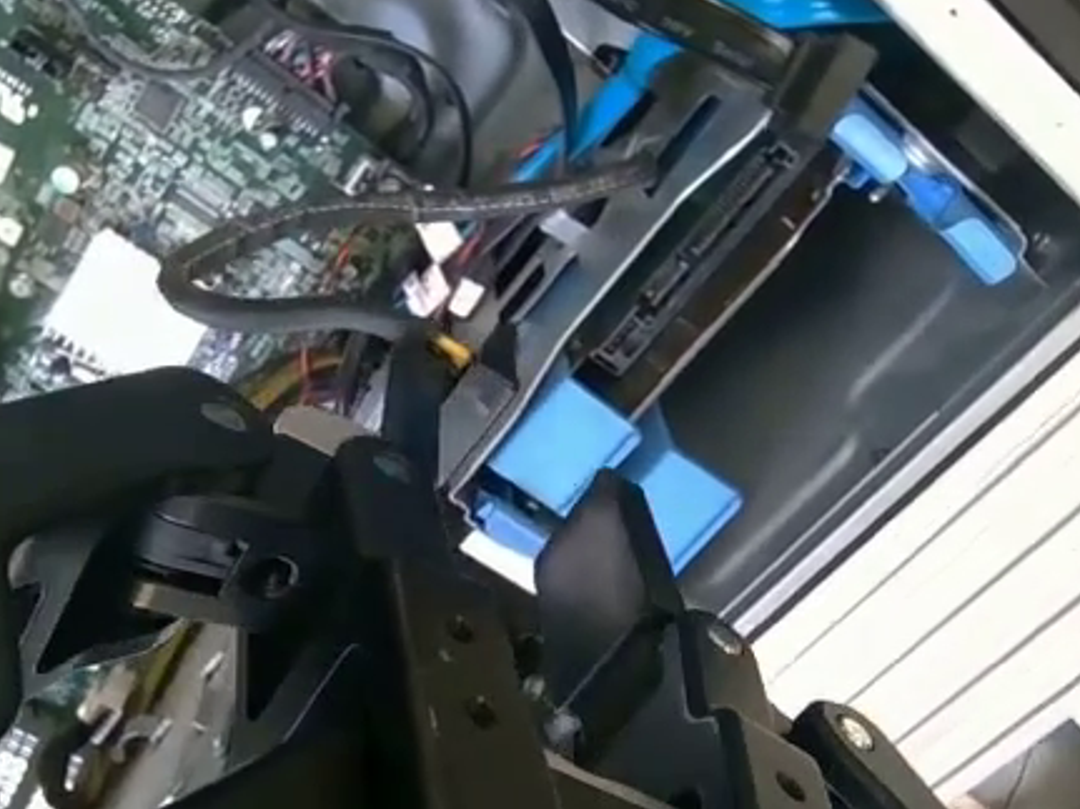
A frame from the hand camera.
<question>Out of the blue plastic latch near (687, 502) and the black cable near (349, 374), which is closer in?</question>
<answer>blue plastic latch</answer>
